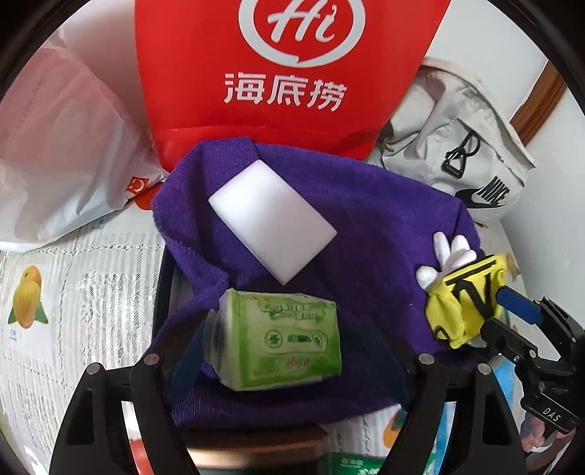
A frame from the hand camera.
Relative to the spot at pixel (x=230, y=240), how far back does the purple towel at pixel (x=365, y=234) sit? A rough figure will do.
4 centimetres
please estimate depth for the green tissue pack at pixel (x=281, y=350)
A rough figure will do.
10 centimetres
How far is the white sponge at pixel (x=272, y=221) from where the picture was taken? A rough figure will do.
15 centimetres
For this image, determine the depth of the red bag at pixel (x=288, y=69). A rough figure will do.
12 centimetres
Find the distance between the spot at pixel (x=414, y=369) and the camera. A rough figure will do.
7 centimetres
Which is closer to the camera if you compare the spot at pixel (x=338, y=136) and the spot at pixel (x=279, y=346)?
the spot at pixel (x=279, y=346)
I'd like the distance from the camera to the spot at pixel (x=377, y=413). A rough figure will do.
14 centimetres
